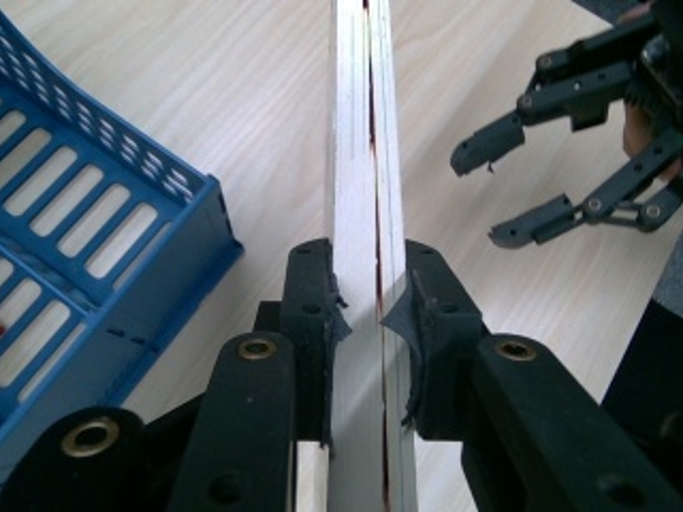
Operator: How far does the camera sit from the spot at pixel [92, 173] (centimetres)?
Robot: Around 30.9 cm.
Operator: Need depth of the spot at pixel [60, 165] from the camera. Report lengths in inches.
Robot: Around 12.1 in.
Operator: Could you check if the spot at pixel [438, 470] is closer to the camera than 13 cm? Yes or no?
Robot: No.
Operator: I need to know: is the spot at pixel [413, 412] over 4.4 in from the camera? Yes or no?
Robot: No.
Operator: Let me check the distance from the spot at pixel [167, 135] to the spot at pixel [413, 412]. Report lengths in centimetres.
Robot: Around 29.9 cm.
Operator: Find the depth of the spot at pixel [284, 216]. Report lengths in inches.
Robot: Around 12.5 in.
